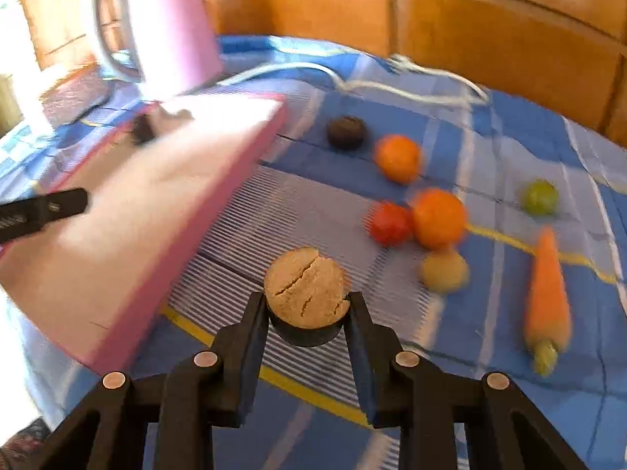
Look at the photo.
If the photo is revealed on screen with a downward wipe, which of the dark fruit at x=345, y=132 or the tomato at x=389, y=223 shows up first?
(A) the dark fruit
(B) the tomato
(A) the dark fruit
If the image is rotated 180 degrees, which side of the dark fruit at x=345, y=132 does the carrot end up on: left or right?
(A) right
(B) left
(B) left
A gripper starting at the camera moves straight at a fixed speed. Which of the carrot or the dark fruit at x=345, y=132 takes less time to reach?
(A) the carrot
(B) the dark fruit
(A) the carrot
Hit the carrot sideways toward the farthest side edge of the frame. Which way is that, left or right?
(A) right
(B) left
(B) left
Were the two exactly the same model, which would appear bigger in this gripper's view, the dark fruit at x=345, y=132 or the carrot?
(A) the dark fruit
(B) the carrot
(B) the carrot
